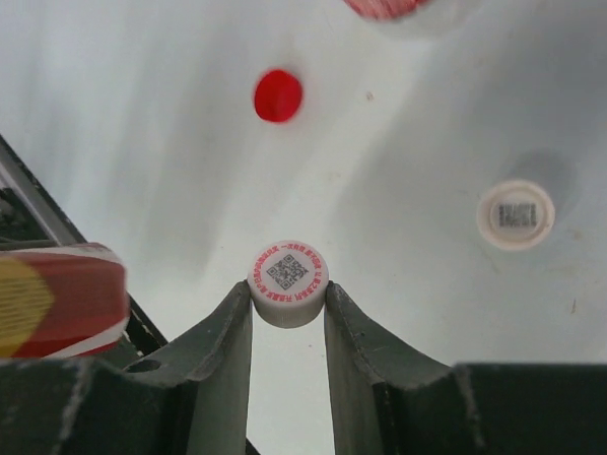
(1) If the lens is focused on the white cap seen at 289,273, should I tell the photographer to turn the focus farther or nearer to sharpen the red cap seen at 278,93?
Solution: farther
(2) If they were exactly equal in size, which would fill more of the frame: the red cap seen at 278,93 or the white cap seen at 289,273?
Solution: the white cap
